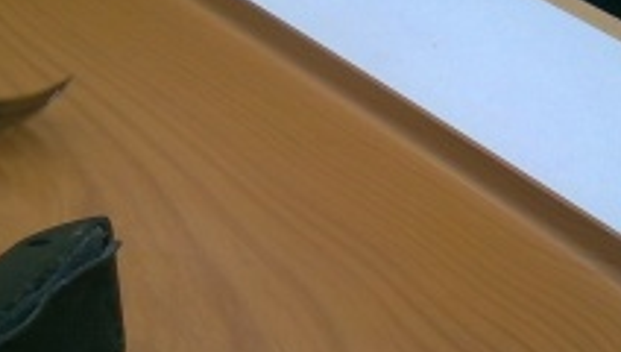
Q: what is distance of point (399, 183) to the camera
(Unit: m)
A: Point (399, 183) sits about 0.228m away.
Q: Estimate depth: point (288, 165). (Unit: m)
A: The depth is 0.223m.
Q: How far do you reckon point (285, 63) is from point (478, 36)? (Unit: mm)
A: The distance is about 134mm.
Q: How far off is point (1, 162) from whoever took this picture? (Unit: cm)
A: That's 19.7cm.
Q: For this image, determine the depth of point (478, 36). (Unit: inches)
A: It's about 13.8in away.
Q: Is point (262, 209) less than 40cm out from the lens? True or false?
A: True.
